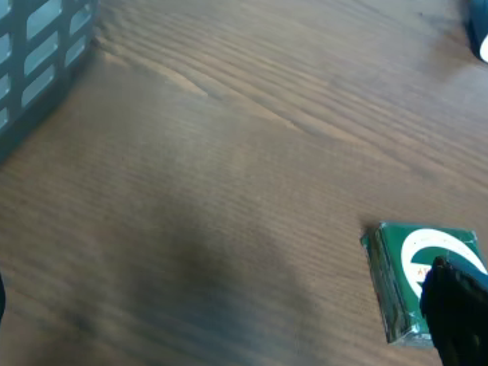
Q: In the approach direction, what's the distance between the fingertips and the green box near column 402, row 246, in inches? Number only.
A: 4.8
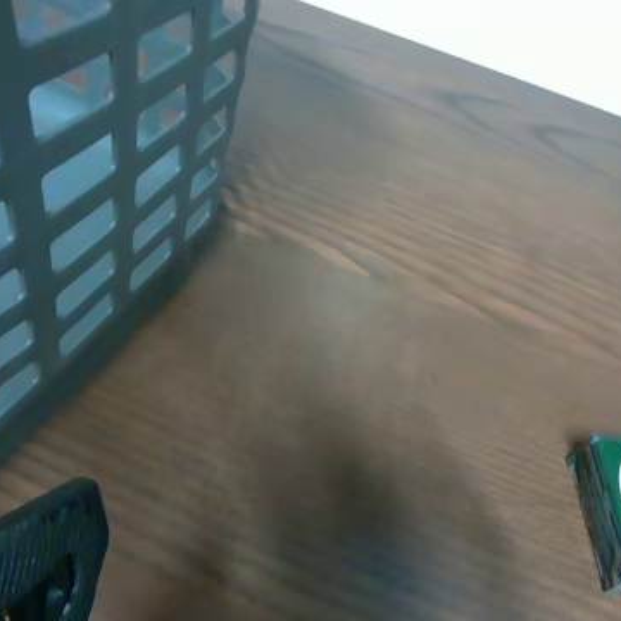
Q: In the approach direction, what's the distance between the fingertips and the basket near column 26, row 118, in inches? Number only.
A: 2.1
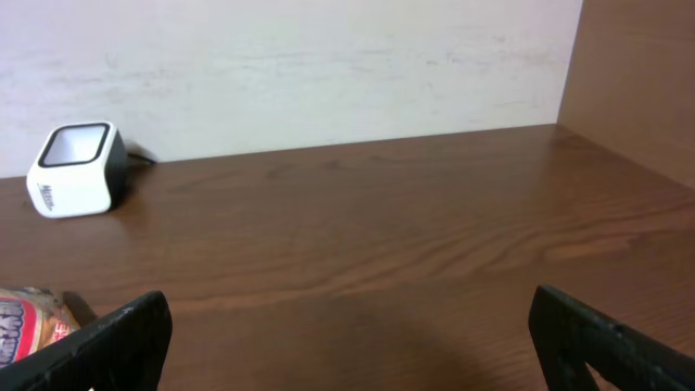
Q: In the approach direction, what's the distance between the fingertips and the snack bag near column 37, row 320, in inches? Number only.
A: 4.5
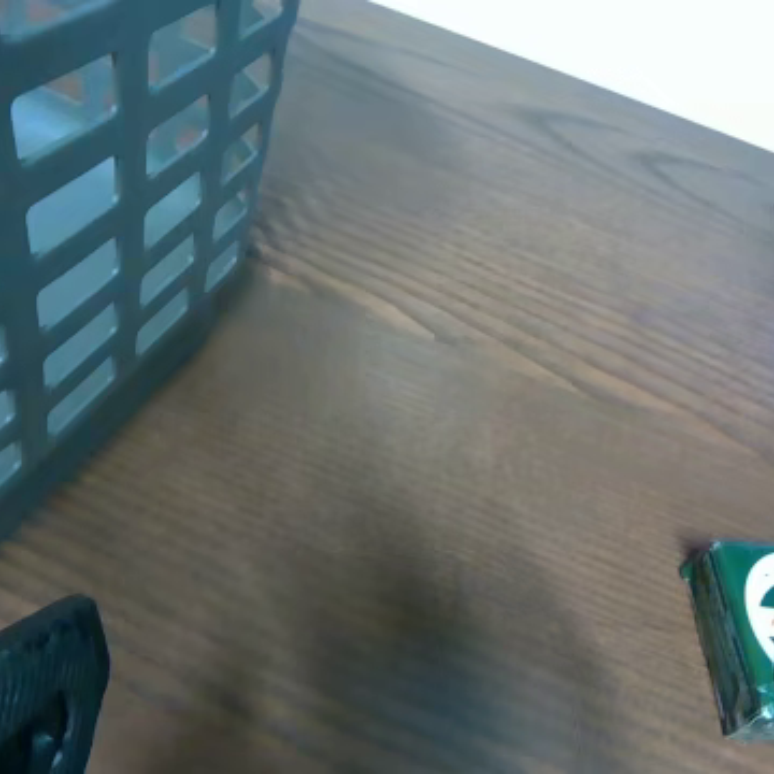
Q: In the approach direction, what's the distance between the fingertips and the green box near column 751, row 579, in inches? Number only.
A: 4.7
